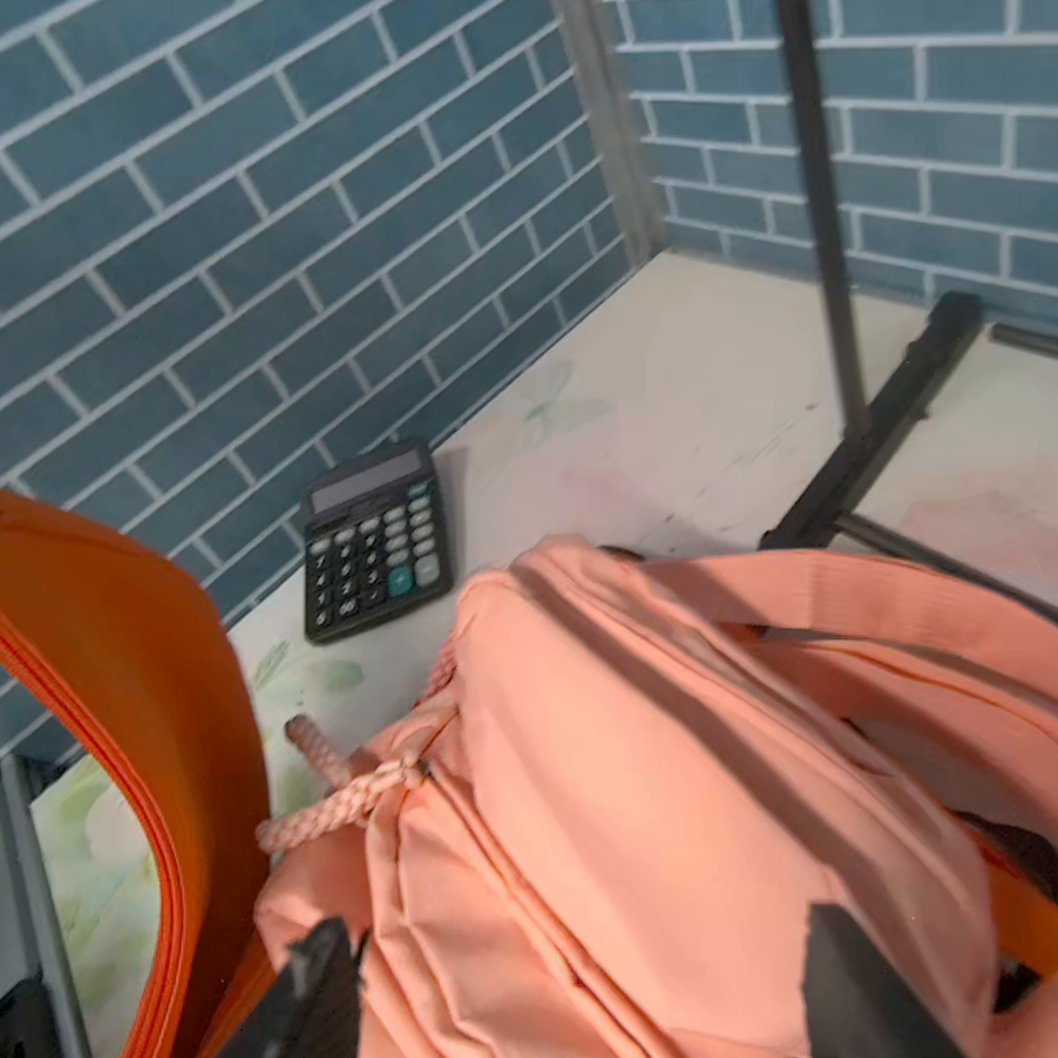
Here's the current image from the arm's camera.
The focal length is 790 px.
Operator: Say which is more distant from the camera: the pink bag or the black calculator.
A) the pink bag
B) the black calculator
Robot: B
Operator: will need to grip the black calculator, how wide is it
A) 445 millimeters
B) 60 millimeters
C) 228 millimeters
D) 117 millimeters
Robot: D
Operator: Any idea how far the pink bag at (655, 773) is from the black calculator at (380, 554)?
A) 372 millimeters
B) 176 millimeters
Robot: A
